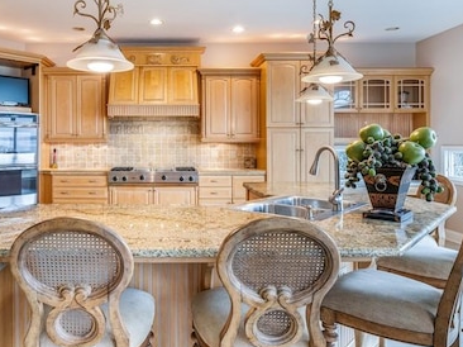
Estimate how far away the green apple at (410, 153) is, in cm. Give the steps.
Opposite edges: (402, 143), (421, 161)
True size ≈ 11.8 cm
Apparent size = √((421 − 402)² + (161 − 143)²) = 26 px
Focal length ≈ 360 px
Depth = focal length × true size ÷ apparent size = 360 × 11.8 ÷ 26 = 163.4 cm
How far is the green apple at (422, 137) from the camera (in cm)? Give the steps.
Opposite edges: (412, 131), (436, 143)
True size ≈ 12.3 cm
Apparent size = √((436 − 412)² + (143 − 131)²) = 27 px
Depth = focal length × true size ÷ apparent size = 360 × 12.3 ÷ 27 = 164.0 cm
